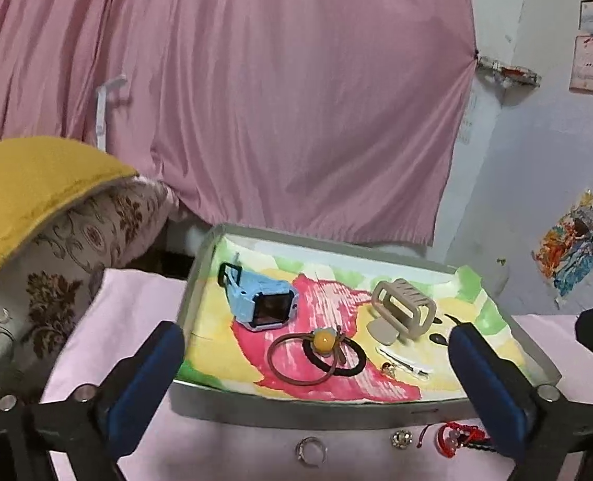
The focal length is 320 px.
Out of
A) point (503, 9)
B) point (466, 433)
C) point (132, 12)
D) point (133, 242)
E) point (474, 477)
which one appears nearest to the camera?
point (474, 477)

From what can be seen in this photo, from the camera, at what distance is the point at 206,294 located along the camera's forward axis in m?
0.288

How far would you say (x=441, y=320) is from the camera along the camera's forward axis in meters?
0.347

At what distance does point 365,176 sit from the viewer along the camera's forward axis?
135.1 cm

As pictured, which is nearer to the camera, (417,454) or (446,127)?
(417,454)

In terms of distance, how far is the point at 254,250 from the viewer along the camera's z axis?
1.273ft

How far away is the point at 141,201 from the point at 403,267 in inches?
29.09

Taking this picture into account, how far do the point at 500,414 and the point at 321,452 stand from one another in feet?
0.473

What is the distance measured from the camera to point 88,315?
218 millimetres

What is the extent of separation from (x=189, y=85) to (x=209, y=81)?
0.081 m

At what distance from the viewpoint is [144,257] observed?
0.954m

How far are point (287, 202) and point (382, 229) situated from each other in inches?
18.14

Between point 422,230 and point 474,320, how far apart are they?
1.188m

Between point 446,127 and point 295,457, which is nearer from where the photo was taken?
point 295,457

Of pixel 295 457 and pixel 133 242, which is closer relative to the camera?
pixel 295 457

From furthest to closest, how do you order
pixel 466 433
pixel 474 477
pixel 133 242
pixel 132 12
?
pixel 132 12 → pixel 133 242 → pixel 466 433 → pixel 474 477

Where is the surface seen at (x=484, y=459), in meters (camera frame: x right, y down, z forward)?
(0.139, 0.169, 0.171)

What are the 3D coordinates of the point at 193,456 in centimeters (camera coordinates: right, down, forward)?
(-6.2, 12.4, 14.8)

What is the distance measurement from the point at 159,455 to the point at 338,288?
26.3cm

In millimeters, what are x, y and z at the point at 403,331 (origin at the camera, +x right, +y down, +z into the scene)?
(99, 85, 279)

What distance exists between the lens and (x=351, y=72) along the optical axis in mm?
1147

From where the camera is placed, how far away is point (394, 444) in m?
0.183

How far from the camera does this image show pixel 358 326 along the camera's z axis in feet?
0.994
